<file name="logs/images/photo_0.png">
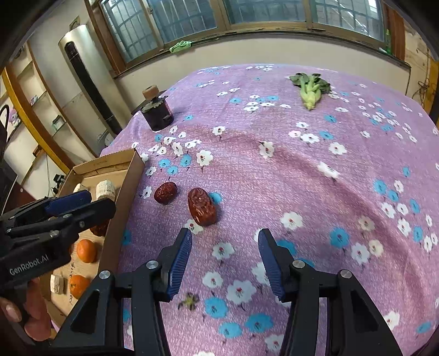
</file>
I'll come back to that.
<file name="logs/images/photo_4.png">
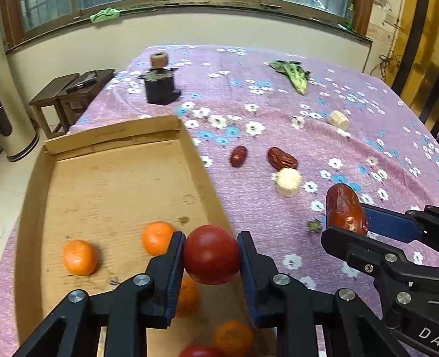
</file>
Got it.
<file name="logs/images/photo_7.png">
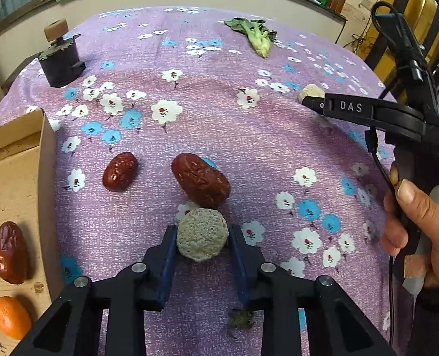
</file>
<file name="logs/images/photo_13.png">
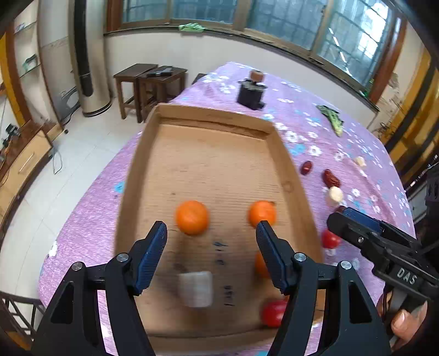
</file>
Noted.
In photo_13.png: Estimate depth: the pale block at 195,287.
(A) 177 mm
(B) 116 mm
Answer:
B
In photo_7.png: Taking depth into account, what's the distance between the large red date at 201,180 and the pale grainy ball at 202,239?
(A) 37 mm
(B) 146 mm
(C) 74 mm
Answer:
A
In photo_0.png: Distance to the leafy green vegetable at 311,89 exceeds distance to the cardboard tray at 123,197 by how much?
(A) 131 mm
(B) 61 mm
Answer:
B
